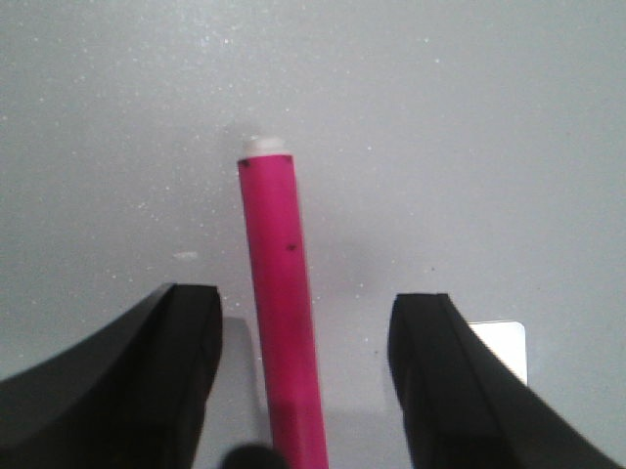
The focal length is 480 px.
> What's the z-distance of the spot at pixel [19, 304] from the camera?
14.1 cm
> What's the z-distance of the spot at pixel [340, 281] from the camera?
14.8 cm
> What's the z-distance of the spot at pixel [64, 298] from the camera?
14.1 cm
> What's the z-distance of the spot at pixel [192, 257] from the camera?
14.4 cm
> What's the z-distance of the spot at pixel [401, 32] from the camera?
14.7 cm
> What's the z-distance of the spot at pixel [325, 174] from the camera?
14.6 cm
